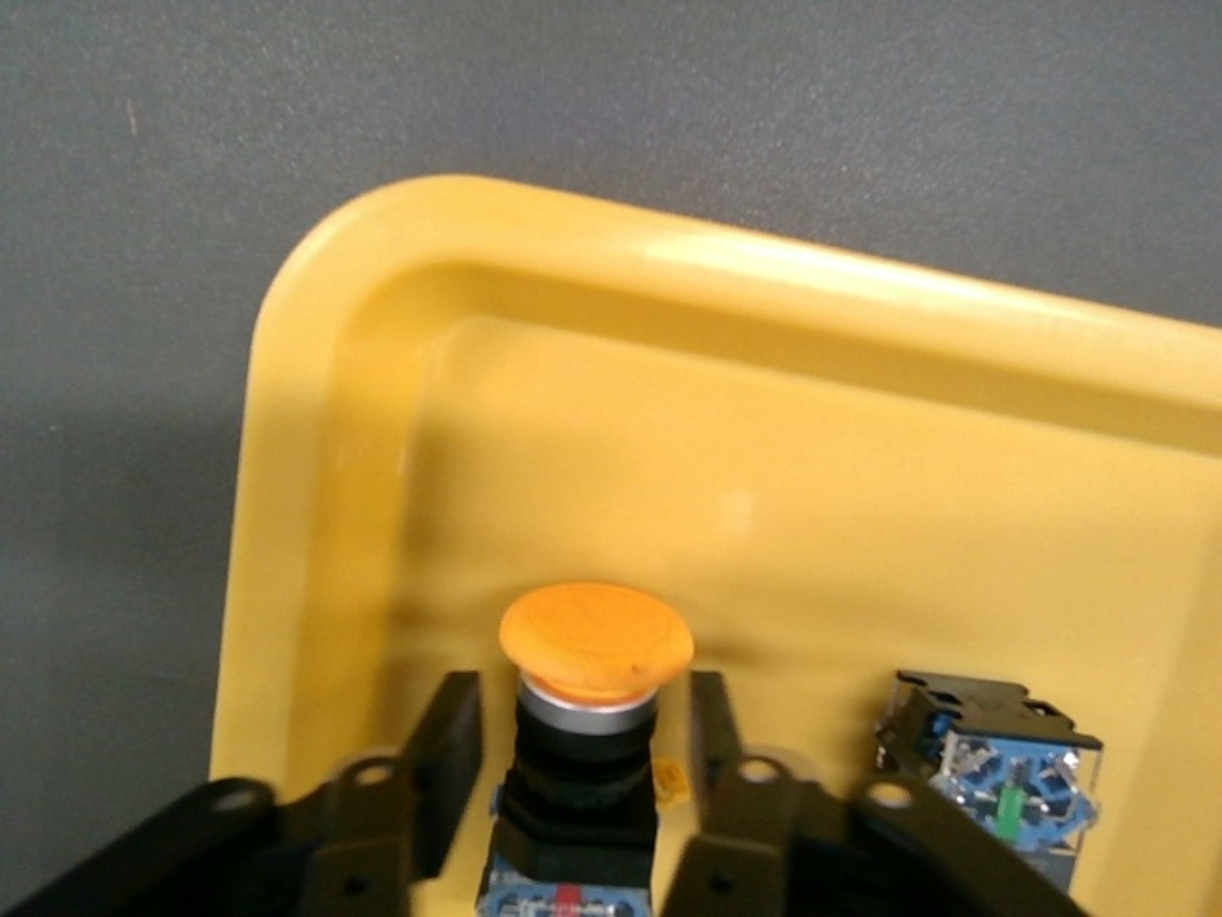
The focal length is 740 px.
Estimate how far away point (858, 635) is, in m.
0.175
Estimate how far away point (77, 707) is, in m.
0.174
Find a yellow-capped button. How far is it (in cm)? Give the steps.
Location: (592, 650)
Endpoints: (501, 646), (694, 646)
Size in the image = 694 - 501 = 193 px
Physical size: about 3.8 cm
Distance = focal length * physical size / size in the image = 740 * 3.8 / 193 = 14.6 cm
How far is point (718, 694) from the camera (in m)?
0.147
